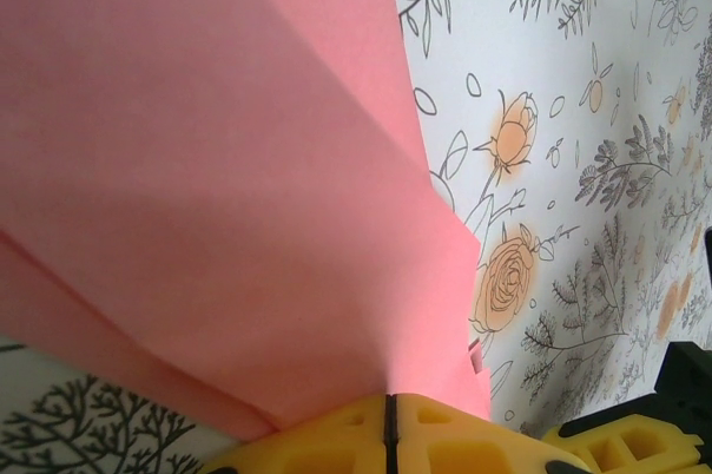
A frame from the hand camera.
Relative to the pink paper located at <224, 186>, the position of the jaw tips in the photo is lower.
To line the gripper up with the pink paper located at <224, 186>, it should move 2.2 cm to the left and 5.3 cm up.
